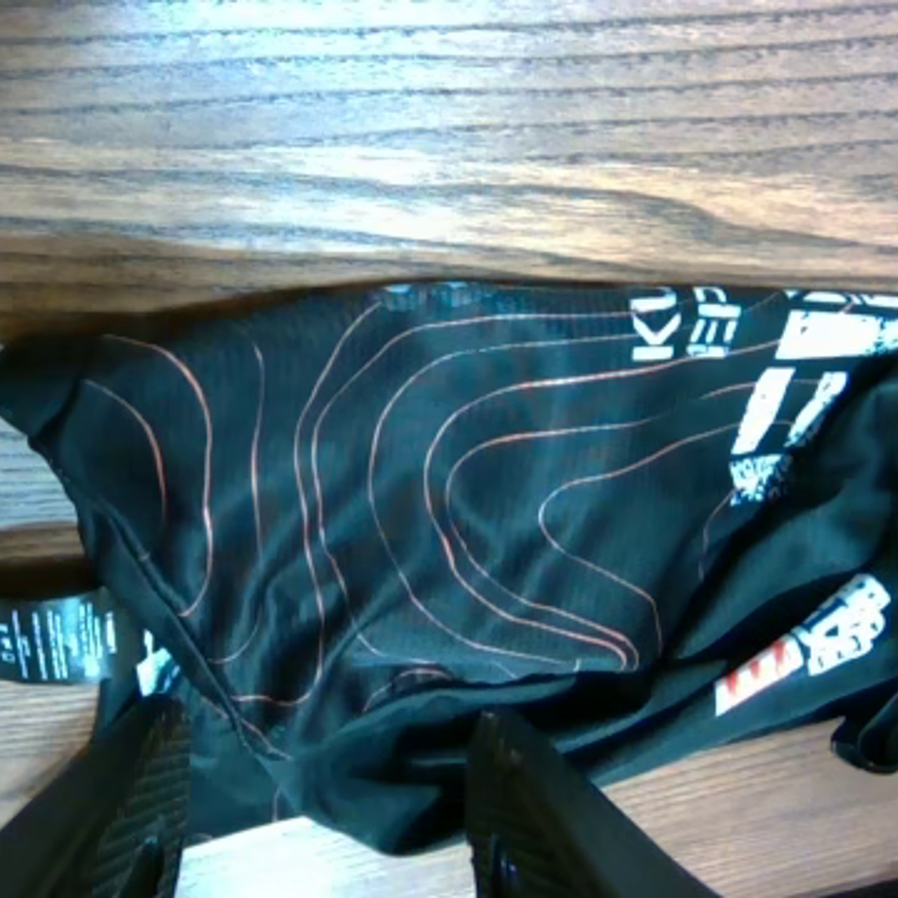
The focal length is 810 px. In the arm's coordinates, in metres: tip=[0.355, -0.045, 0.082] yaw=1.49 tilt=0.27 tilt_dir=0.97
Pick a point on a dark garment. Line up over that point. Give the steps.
Dark garment: pixel (644, 512)
Spot straight below the gripper: (240, 414)
Offset right in the image ≈ 0.100 m
Offset up in the image ≈ -0.044 m
Image right, in the arm's axes = (cos(yaw), sin(yaw)) = (cos(1.49), sin(1.49)) = (0.081, 0.997)
Image up, in the arm's axes = (-sin(yaw), cos(yaw)) = (-0.997, 0.081)
Move = offset right × image right + offset up × image up = 0.100 × (0.081, 0.997) + (-0.044) × (-0.997, 0.081) = (0.052, 0.096) m
Target = tip + move = (0.355, -0.045) + (0.052, 0.096) = (0.407, 0.051) m
Distance to move = √(0.052² + 0.096²) = 0.109 m
Lined up before moving (within 0.02 m)? 0.109 ≥ 0.02, so no
